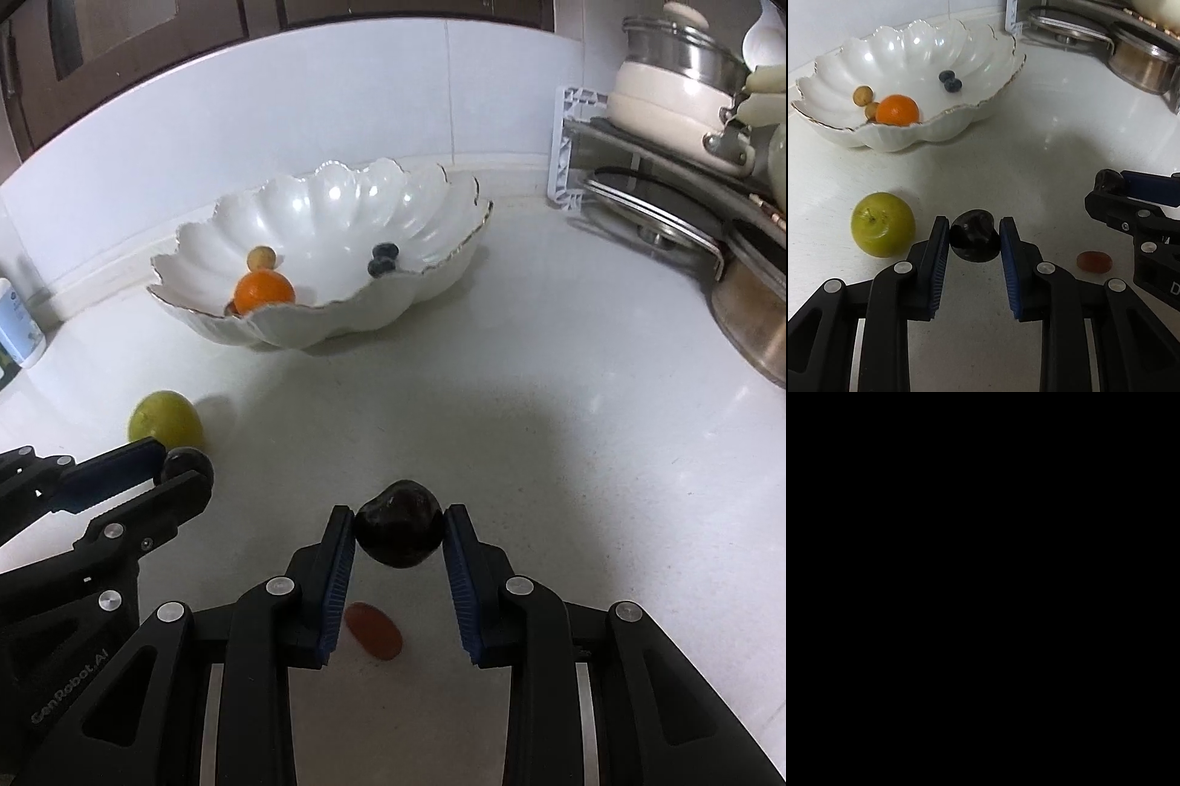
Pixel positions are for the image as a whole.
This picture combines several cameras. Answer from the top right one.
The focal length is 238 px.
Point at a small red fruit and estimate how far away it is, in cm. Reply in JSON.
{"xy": [1094, 261], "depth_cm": 15.5}
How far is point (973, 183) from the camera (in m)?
0.22
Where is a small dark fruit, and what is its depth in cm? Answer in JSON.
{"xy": [975, 241], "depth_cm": 11.5}
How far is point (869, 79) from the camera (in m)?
0.33
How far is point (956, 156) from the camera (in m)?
0.24
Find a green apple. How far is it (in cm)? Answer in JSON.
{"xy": [882, 229], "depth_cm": 14.4}
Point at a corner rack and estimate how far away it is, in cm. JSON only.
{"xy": [1112, 6], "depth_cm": 30.1}
